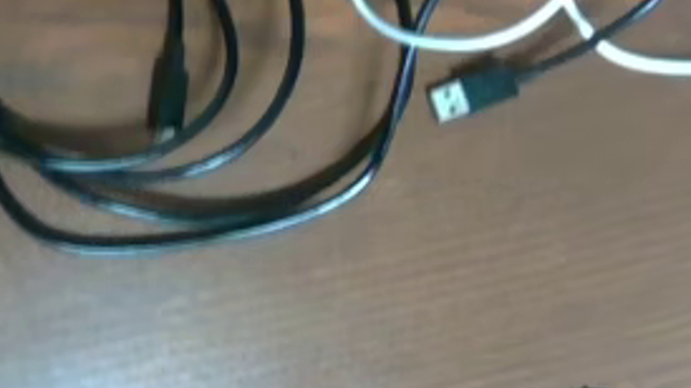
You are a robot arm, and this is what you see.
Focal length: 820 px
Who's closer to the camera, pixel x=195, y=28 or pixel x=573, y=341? pixel x=195, y=28
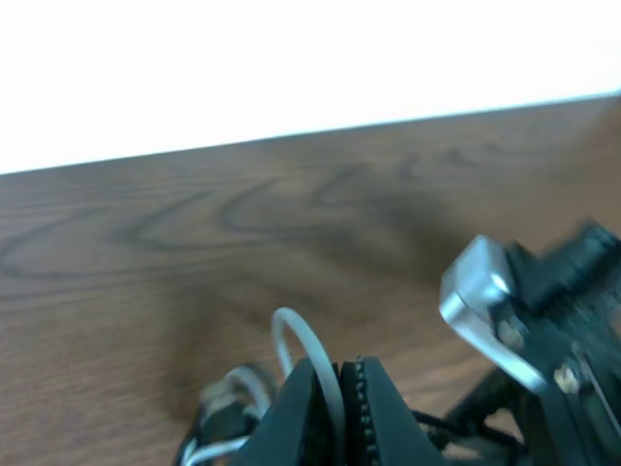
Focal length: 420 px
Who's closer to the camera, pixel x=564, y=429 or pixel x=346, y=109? pixel x=564, y=429
